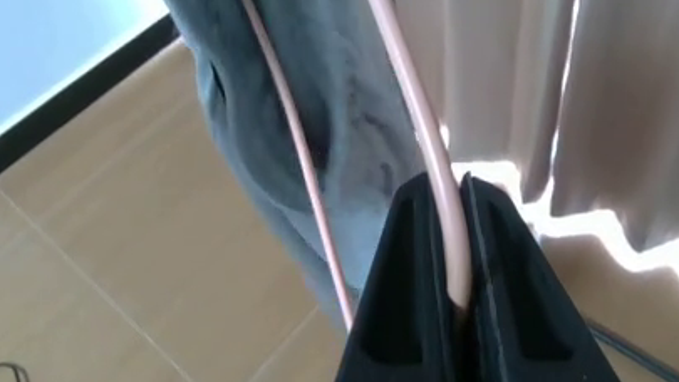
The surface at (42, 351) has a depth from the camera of 1.36 metres.
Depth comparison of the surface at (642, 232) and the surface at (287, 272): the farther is the surface at (287, 272).
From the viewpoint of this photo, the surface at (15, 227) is 1.62 metres away.
